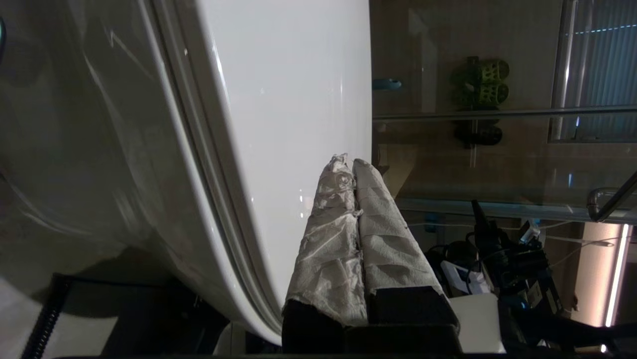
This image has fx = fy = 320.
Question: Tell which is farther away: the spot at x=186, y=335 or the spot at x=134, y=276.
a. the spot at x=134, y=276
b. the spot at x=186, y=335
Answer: a

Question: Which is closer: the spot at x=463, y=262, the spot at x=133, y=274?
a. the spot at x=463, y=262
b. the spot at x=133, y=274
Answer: b

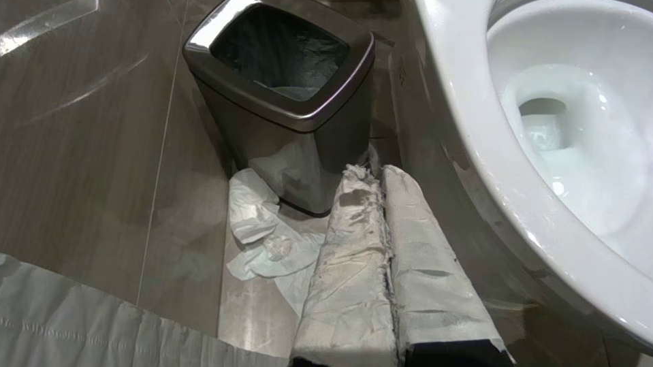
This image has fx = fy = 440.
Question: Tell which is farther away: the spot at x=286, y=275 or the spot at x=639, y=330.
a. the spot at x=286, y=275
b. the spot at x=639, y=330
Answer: a

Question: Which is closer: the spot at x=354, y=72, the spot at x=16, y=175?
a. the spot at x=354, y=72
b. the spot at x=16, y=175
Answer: b

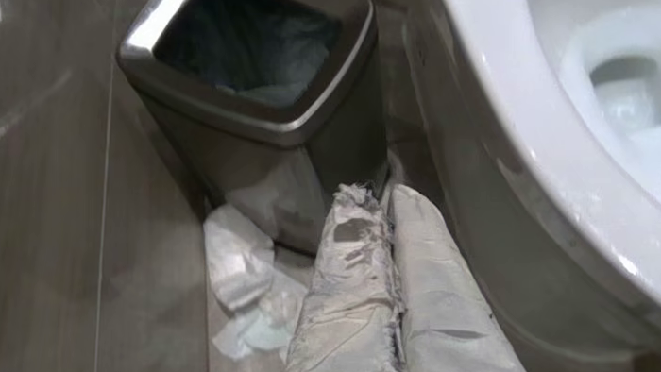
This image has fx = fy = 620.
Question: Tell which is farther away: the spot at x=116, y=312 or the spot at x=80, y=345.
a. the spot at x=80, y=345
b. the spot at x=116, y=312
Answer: b

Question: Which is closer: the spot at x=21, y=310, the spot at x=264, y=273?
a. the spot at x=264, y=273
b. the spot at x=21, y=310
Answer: b

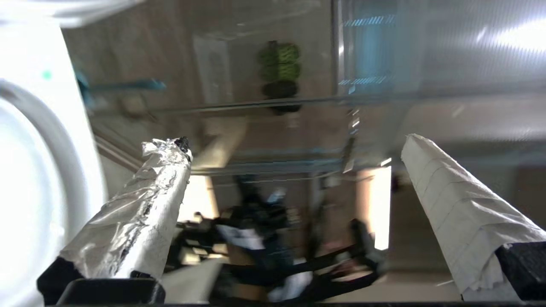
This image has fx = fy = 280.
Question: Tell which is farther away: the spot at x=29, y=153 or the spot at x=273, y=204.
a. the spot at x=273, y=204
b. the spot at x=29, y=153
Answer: a

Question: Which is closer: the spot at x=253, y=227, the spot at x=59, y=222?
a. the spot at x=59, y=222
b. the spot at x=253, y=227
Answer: a

